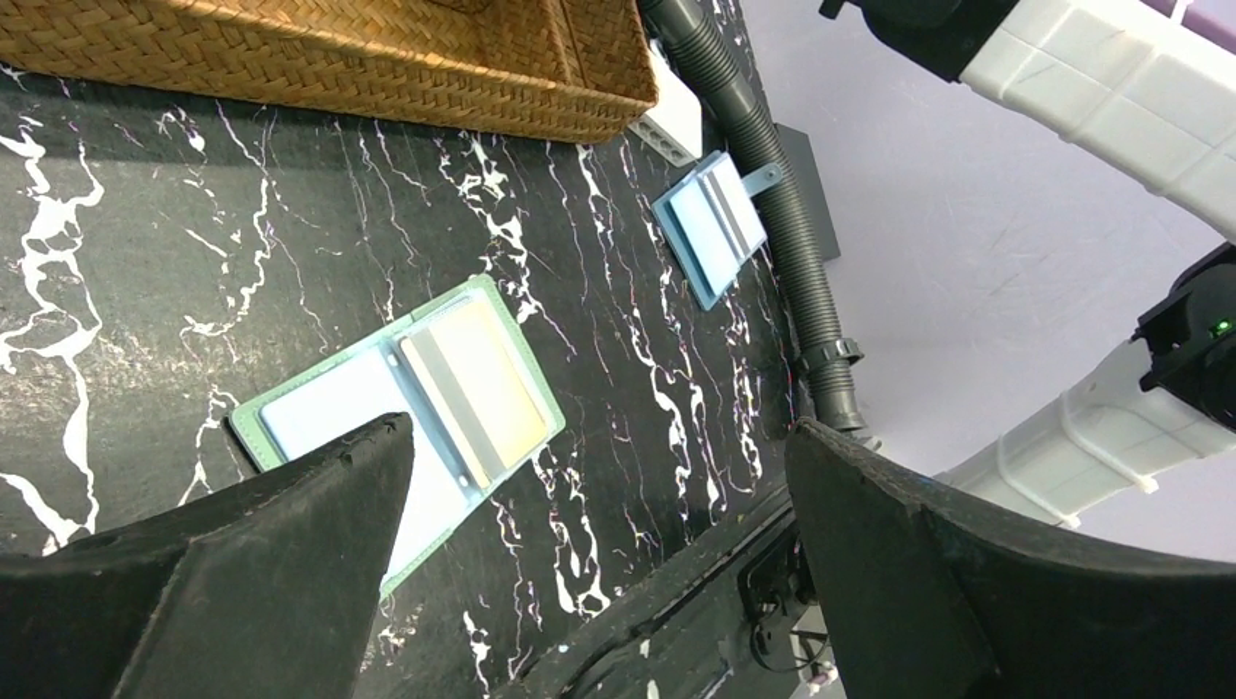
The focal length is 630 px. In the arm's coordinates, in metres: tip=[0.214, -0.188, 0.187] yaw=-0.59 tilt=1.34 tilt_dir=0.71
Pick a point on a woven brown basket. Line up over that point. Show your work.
Woven brown basket: at (365, 60)
Where the gripper would land: (276, 492)
Gap right in the image ≈ -0.017 m (measured in the arm's xy plane; from this camera angle, the point appears right of the landing spot)
Gap up in the image ≈ 0.180 m
Image right, in the arm's axes = (cos(yaw), sin(yaw)) = (cos(-0.59), sin(-0.59)) = (0.831, -0.556)
Image up, in the arm's axes = (-sin(yaw), cos(yaw)) = (0.556, 0.831)
Move = gap right × image right + gap up × image up = -0.017 × (0.831, -0.556) + 0.180 × (0.556, 0.831) = (0.086, 0.159) m
Target = tip + move = (0.214, -0.188) + (0.086, 0.159) = (0.300, -0.029) m
Distance to move = √(0.086² + 0.159²) = 0.181 m
Lined up already (within 0.02 m)? 0.181 ≥ 0.02, so no
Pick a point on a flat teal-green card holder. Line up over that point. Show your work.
Flat teal-green card holder: at (249, 428)
Where the gripper would land: (276, 492)
Gap right in the image ≈ -0.016 m
Gap up in the image ≈ 0.023 m
Image right, in the arm's axes = (cos(yaw), sin(yaw)) = (cos(-0.59), sin(-0.59)) = (0.831, -0.556)
Image up, in the arm's axes = (-sin(yaw), cos(yaw)) = (0.556, 0.831)
Move = gap right × image right + gap up × image up = -0.016 × (0.831, -0.556) + 0.023 × (0.556, 0.831) = (-0.001, 0.028) m
Target = tip + move = (0.214, -0.188) + (-0.001, 0.028) = (0.213, -0.160) m
Distance to move = √((-0.001)² + 0.028²) = 0.028 m
Lined up already (within 0.02 m)? 0.028 ≥ 0.02, so no
